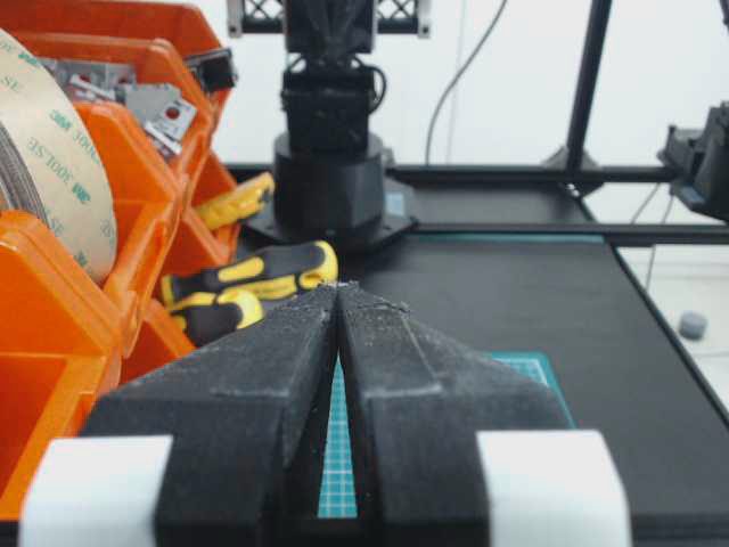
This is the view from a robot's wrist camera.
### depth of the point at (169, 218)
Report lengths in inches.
11.6

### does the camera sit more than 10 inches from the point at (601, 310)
yes

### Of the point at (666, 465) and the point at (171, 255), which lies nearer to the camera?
point at (171, 255)

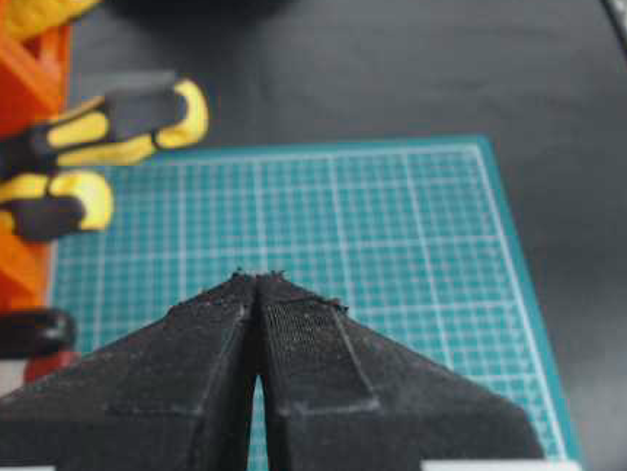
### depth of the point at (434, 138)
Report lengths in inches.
25.2

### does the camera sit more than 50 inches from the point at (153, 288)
no

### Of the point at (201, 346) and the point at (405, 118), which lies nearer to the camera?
point at (201, 346)

